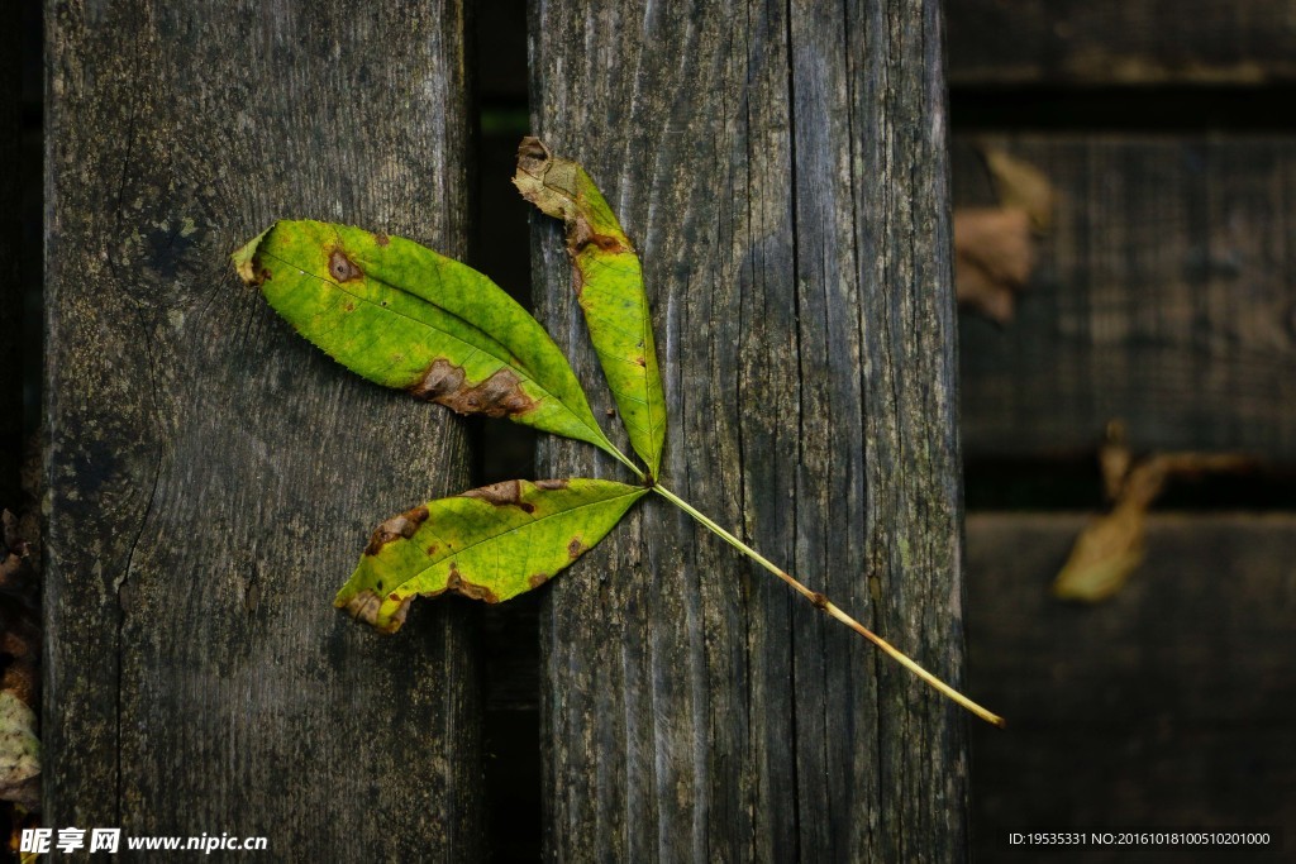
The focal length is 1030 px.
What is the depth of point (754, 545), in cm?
22.4
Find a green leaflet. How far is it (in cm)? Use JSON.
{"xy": [417, 323], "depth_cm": 21.4}
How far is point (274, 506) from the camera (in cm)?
22.4
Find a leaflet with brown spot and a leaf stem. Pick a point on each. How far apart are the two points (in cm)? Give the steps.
Leaflet with brown spot: at (604, 290), depth ≈ 21.9 cm
Leaf stem: at (832, 610), depth ≈ 21.4 cm
Gap in the image plane ≈ 8.3 cm
Depth gap = 21.9 - 21.4 = 0.5 cm
Total distance = sqrt(gap in the image plane^2 + depth gap^2) = sqrt(8.3^2 + 0.5^2) = 8.3 cm
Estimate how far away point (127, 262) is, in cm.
22.4
